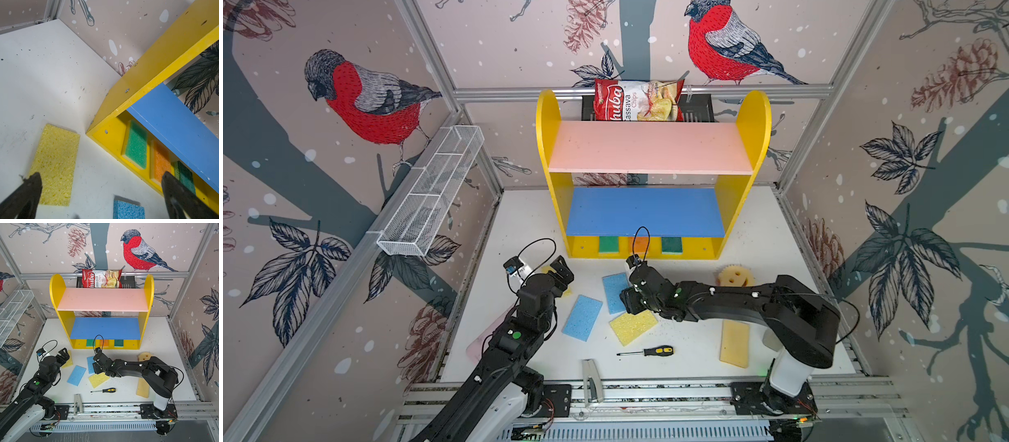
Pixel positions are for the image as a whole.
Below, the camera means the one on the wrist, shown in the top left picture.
* **fingertip-to-yellow sponge located at [55, 163] distance:** 15.6 centimetres
